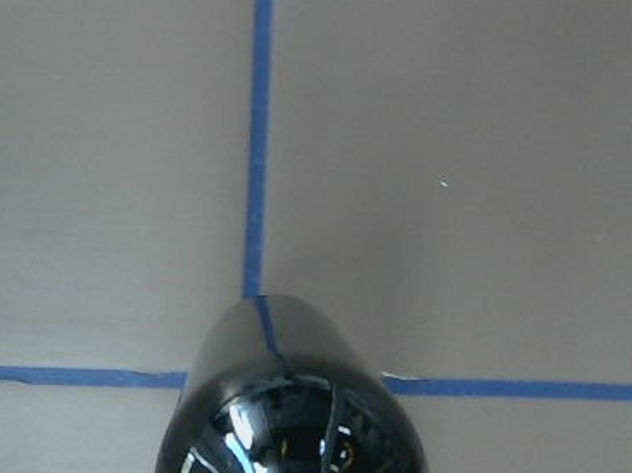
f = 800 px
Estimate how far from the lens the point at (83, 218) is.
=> ~427 millimetres.
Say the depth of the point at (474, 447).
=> ~454 millimetres.
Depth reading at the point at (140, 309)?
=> ~431 millimetres.
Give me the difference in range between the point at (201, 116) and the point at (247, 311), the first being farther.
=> ~119 millimetres.
